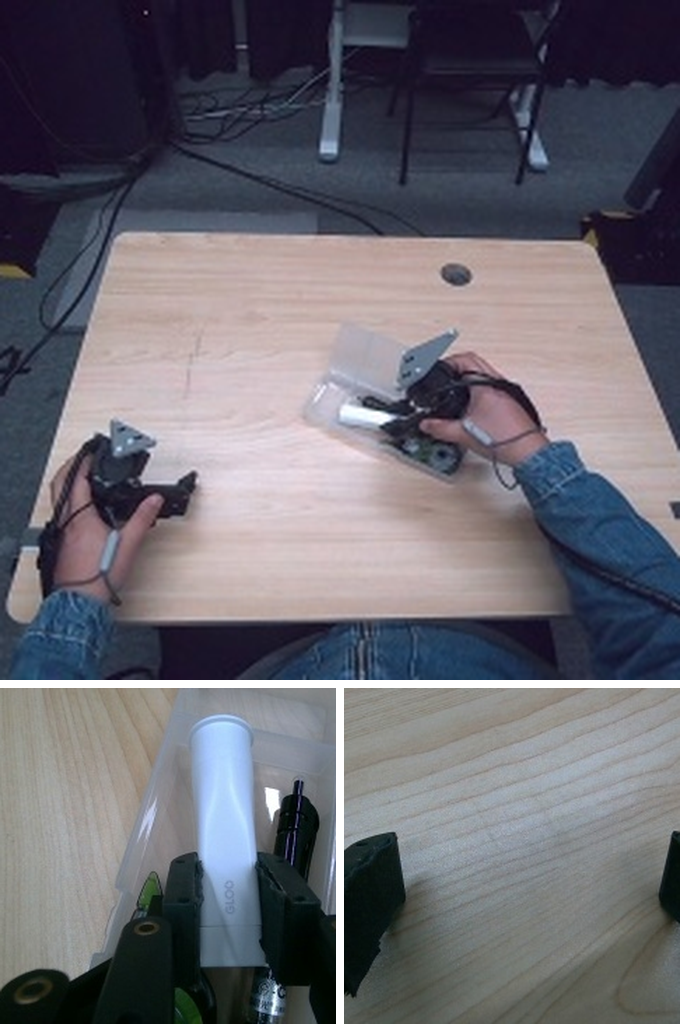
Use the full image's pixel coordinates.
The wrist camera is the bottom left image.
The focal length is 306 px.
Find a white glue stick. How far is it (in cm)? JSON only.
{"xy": [224, 820], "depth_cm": 9.0}
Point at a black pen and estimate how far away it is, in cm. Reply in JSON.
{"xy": [296, 828], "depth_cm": 11.9}
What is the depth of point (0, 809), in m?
0.128
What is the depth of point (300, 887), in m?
0.073
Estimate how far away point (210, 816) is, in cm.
9.1
